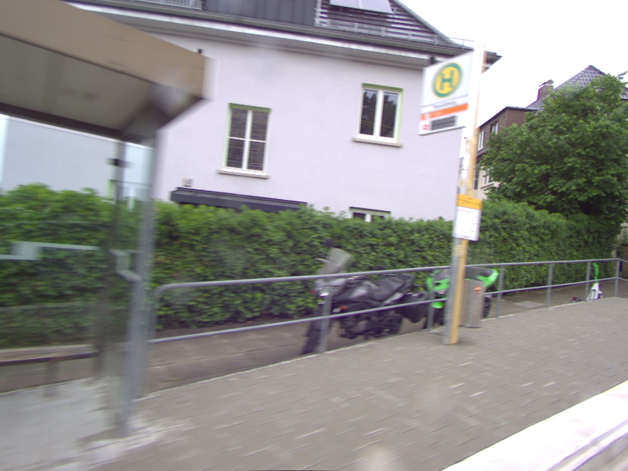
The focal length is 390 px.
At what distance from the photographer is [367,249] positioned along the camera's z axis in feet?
25.9

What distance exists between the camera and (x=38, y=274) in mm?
4856

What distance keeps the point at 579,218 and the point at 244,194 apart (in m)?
12.3

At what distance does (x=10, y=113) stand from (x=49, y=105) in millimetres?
361

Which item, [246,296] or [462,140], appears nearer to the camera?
[462,140]

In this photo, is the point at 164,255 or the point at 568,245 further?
the point at 568,245

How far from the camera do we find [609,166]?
14224 millimetres

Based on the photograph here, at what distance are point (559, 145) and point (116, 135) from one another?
52.3 feet

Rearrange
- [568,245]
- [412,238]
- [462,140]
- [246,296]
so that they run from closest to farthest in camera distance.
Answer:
[462,140]
[246,296]
[412,238]
[568,245]

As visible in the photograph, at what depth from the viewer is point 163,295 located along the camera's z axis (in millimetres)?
5680

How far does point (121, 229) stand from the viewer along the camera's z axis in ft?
18.0

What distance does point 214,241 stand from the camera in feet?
20.1

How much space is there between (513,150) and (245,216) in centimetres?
1396

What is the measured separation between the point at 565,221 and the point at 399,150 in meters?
8.05

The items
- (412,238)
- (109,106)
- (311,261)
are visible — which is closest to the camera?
(109,106)

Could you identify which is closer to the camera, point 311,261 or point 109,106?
point 109,106

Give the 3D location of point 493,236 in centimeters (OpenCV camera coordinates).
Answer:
(460, 4, 1025)

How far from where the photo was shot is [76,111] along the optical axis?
3.19 m

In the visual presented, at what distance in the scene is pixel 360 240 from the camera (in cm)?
772

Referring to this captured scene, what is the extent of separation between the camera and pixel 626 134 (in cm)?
1618

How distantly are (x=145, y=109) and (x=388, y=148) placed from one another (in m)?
8.07

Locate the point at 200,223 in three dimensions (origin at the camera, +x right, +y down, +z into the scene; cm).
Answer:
(-179, -18, 599)

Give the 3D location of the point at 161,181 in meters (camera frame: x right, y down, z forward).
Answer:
(-3.69, -1.24, 9.12)
